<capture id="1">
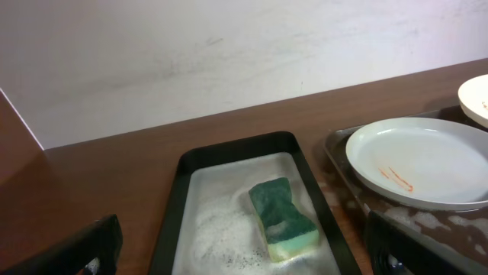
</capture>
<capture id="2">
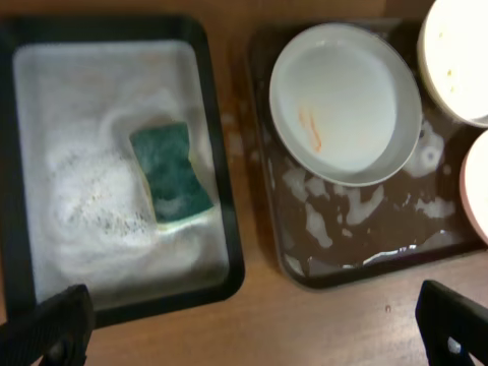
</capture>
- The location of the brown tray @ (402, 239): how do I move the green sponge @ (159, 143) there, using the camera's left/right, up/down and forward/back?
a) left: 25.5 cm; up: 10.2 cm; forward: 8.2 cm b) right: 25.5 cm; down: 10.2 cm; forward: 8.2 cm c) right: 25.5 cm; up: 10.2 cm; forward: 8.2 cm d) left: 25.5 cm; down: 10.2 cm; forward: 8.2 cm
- b
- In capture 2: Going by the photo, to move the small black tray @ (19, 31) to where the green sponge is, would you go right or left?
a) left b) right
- b
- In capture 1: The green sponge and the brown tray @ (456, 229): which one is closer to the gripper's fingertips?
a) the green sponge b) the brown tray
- a
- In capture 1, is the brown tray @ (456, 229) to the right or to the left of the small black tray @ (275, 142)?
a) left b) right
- b
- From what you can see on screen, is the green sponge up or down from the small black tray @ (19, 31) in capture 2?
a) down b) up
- a
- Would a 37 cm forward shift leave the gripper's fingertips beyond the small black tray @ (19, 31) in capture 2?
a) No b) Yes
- b
